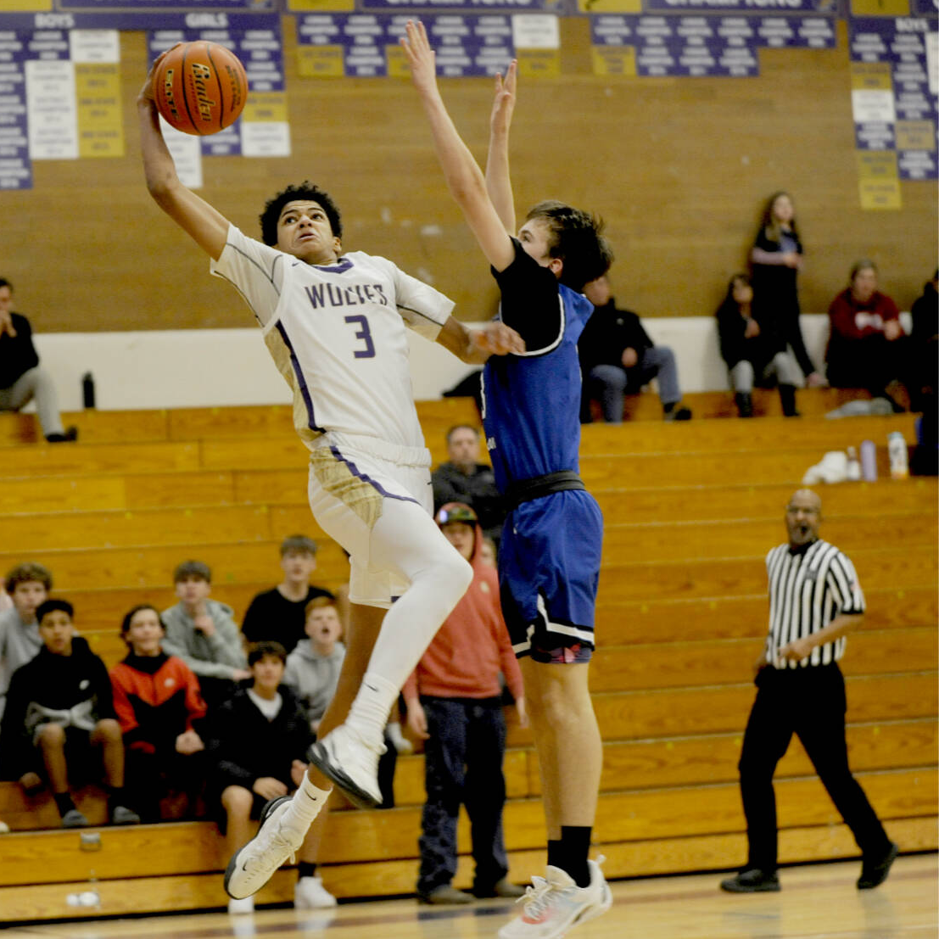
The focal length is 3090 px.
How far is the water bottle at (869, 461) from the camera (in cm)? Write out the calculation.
Opposite edges: (867, 440), (870, 482)
True size parallel to the image plane ≈ 32.1 cm
Apparent size = √((870 - 867)² + (482 - 440)²) = 42 px
Depth = focal length · true size / apparent size = 3090 · 32.1 / 42 = 2361.6 cm
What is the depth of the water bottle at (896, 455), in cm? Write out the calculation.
Opposite edges: (895, 431), (900, 479)
True size parallel to the image plane ≈ 37.0 cm
Apparent size = √((900 - 895)² + (479 - 431)²) = 48 px
Depth = focal length · true size / apparent size = 3090 · 37.0 / 48 = 2381.9 cm
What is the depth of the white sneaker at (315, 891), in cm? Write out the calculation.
Opposite edges: (293, 900), (336, 900)
True size parallel to the image plane ≈ 20.5 cm
Apparent size = 336 - 293 = 43 px
Depth = focal length · true size / apparent size = 3090 · 20.5 / 43 = 1473.1 cm
